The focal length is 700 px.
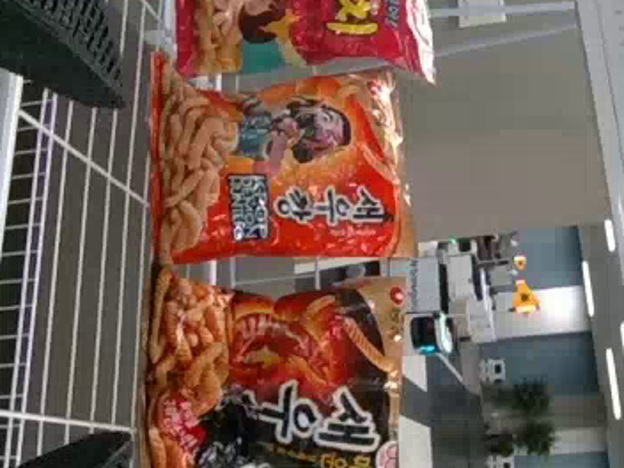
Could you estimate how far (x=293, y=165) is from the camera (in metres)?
0.556

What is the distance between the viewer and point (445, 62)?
5.707ft

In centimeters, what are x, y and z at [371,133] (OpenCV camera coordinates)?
(5.1, -8.3, 58.3)

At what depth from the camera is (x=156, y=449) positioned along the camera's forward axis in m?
0.472

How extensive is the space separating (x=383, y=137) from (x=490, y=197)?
1.501m

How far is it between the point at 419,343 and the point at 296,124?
394.8 cm

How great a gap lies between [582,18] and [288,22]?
25.5 cm

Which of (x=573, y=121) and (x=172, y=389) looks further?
(x=573, y=121)

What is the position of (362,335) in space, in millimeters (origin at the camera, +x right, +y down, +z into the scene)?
(38, 75, 505)

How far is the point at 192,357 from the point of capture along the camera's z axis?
19.68 inches

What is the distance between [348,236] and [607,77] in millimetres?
258

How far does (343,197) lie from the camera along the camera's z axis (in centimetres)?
56.3

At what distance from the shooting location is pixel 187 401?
47.6 centimetres

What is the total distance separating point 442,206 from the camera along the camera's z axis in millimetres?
2075

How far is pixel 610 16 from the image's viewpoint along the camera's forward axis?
588 millimetres

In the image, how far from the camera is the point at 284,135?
55.3cm

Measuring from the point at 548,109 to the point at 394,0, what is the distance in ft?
3.736

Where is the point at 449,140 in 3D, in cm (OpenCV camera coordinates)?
(34.1, -22.9, 170.8)

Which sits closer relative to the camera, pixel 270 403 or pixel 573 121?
pixel 270 403

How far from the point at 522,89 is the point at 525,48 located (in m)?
0.106
